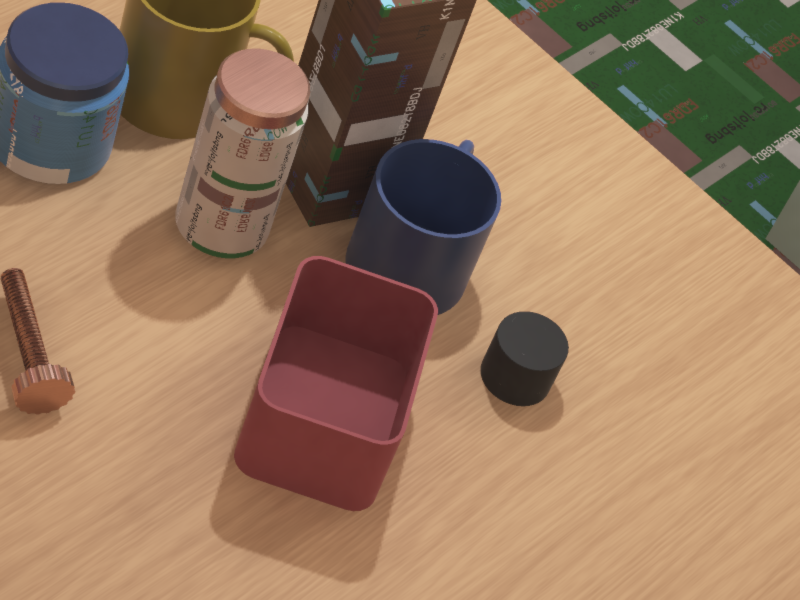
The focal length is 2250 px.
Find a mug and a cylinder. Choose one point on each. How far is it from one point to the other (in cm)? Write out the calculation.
Mug: at (433, 203), depth ≈ 158.9 cm
Cylinder: at (524, 358), depth ≈ 150.5 cm
Difference in the image plane ≈ 12.3 cm
Depth difference = 158.9 - 150.5 = 8.4 cm
Total distance = √(difference in the image plane² + depth difference²) = √(12.3² + 8.4²) = 14.9 cm
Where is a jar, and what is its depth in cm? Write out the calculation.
Pixel: (242, 153)
Opposite edges: (195, 140), (290, 166)
Size in the image = √((290 - 195)² + (166 - 140)²) = 98 px
Physical size ≈ 6.4 cm
Depth = focal length × physical size / size in the image = 2250 × 6.4 / 98 = 146.9 cm
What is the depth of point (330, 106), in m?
1.52
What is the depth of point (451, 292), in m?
1.55
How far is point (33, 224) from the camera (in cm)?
152.3
